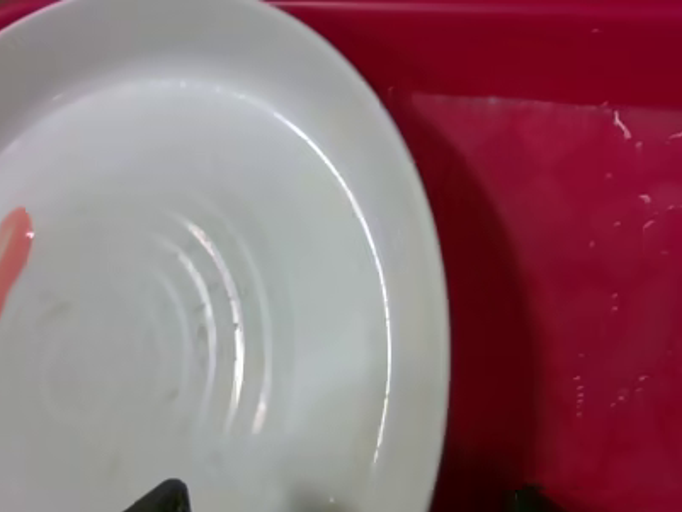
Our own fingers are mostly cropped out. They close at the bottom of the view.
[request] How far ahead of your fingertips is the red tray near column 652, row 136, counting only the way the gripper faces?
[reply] 4.0 centimetres.
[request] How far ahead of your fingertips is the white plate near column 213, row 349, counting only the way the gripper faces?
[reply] 3.9 centimetres.
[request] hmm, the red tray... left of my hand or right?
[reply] Right.
